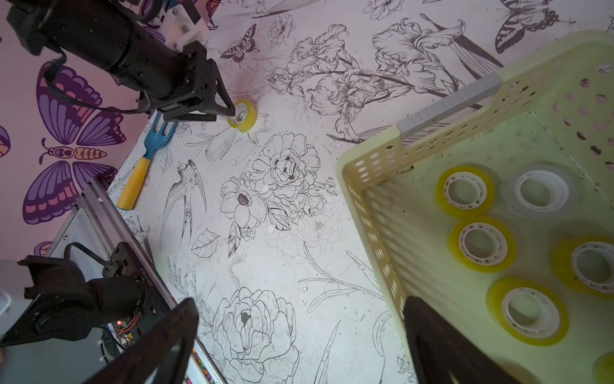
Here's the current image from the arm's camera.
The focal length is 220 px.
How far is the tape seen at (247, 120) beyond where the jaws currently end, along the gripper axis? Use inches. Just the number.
11.7
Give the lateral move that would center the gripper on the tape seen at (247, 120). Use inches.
3.6 to the left
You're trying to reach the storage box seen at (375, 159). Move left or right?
right
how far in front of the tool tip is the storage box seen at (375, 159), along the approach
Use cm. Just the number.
13.9
